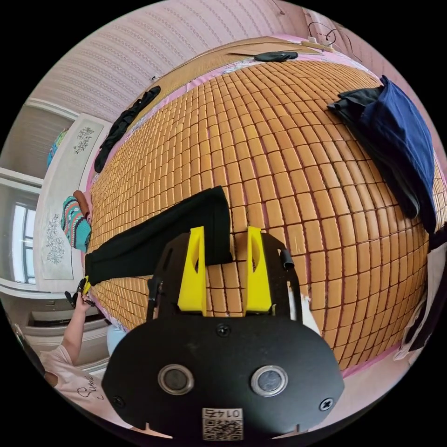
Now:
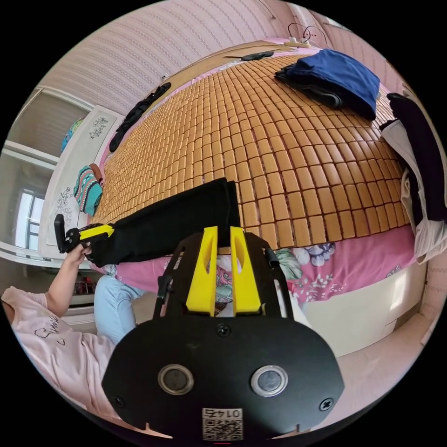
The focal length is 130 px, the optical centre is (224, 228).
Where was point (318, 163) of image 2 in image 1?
[348, 319]
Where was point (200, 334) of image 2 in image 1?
on the gripper
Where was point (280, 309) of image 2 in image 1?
on the gripper
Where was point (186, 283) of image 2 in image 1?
on the gripper
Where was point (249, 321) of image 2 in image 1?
on the gripper
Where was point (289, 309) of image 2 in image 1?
on the gripper
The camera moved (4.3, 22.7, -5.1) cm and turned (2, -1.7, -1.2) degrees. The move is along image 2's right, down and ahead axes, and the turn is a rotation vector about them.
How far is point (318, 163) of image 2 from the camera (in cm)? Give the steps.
Same point in image 1: (348, 319)
Lens distortion: too large to triangulate
Depth ≈ 14.3 cm
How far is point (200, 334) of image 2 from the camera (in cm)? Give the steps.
Same point in image 1: it moves with the camera, so can't triangulate
Depth ≈ 4.2 cm
